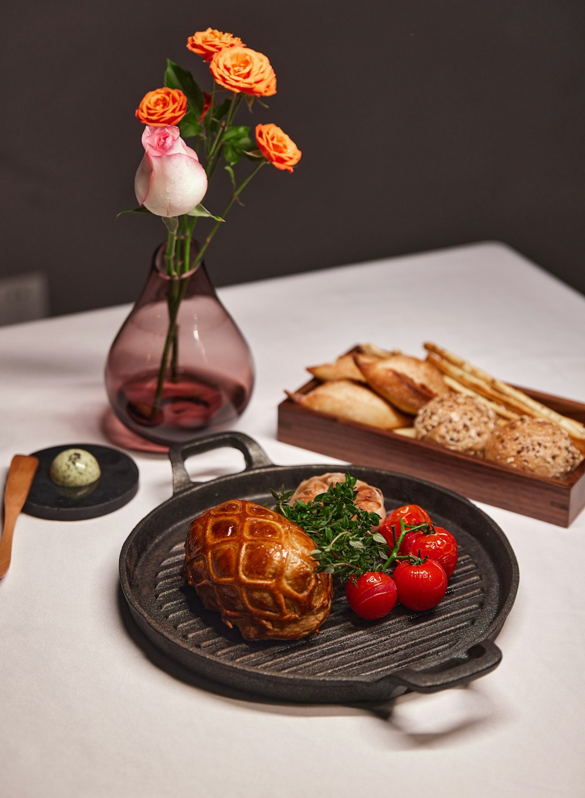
In this picture, how far from the camera is the baked flatbread wedge at (352, 403)? I need it in m. Answer in JSON. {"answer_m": 1.141}
What's the depth of the golden brown pastry crust at (256, 571) in this frame? I need it in m. Answer in JSON. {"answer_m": 0.883}
Is the pink glass vase at (177, 360) less than 2 metres away from where the picture was taken? Answer in JSON. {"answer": true}
How far is the round skillet at (343, 633) from where the picture was taken? I need it in m. Answer in JSON. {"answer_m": 0.915}
Depth reading at the round slate coaster at (88, 496)? I need it in m. Answer in JSON. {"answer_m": 1.060}
Is the thyme sprig at (340, 530) nearer the camera than point (484, 305), or is it the reverse? Answer in JSON. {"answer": "thyme sprig at (340, 530)"}
How far from the camera would you say point (141, 413) is? I need it in m. Answer in JSON. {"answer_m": 1.120}
